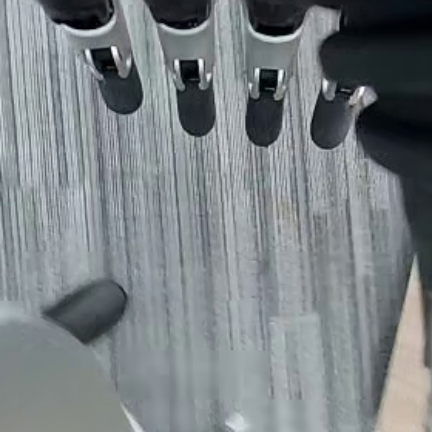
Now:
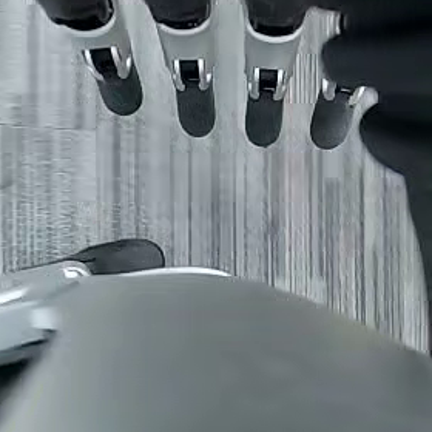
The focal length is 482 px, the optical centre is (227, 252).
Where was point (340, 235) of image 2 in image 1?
[330, 266]
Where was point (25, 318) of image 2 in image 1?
out of view
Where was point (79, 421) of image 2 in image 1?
out of view
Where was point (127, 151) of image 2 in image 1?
[112, 204]
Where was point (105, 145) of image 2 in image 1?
[90, 200]
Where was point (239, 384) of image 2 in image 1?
out of view
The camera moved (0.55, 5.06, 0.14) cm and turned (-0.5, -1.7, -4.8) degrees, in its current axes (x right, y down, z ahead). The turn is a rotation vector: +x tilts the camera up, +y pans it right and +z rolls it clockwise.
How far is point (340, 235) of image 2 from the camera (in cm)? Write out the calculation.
Same point in image 1: (330, 266)
Lens distortion: small
Corrected for the turn = (330, 266) rotated by (0.5, 1.7, 4.8) degrees = (344, 271)
Disparity in y = 271 − 235 = 36 px
Pixels from centre = 271 − 252 = 19 px
Depth = (focal length × move down − pixels from centre × move ahead) ÷ disparity = (482 × 5.06 − 19 × 0.14) ÷ 36 = (2438.92 − 2.66) ÷ 36 = 2436.26 ÷ 36 = 67.7 cm
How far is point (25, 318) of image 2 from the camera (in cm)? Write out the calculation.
Same point in image 1: out of view, so can't triangulate
Depth by eye ≈ 16.7 cm
